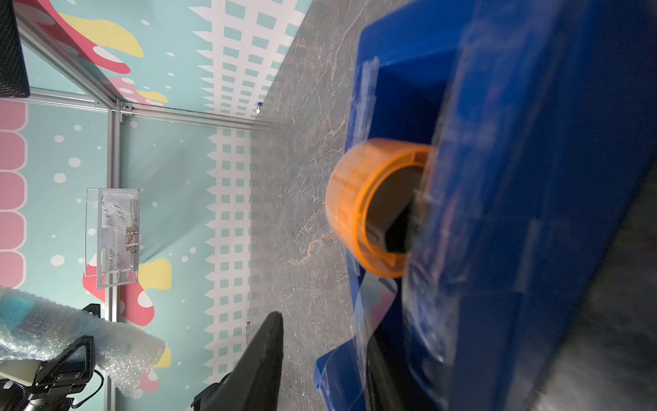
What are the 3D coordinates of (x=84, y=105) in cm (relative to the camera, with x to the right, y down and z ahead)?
(-72.3, -26.3, 69.1)

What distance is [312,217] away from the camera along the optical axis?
293mm

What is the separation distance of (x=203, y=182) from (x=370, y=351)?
0.90m

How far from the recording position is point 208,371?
0.85 m

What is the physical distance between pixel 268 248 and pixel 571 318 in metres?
0.52

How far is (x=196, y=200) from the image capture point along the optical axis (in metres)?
0.83

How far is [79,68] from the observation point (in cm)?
52.7

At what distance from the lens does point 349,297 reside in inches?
8.19

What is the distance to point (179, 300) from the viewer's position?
805mm

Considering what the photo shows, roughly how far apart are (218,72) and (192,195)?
44.1 cm

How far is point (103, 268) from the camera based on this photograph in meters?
0.61

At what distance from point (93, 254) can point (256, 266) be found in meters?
0.53

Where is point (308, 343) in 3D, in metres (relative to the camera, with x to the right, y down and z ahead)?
(-0.020, 0.177, 0.301)

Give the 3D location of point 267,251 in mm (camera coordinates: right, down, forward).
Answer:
(-131, 115, 540)

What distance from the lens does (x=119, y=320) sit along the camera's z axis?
73.8 cm

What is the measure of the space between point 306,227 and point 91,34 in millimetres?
556

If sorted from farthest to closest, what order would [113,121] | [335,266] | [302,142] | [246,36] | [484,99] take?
[113,121] → [246,36] → [302,142] → [335,266] → [484,99]

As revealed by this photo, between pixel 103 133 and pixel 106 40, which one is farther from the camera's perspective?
pixel 103 133

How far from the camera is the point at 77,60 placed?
0.52 m

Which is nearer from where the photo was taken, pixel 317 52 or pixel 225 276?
pixel 317 52

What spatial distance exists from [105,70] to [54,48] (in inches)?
4.03

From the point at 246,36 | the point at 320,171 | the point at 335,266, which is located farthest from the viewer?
the point at 246,36

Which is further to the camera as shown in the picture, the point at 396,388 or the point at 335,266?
the point at 335,266
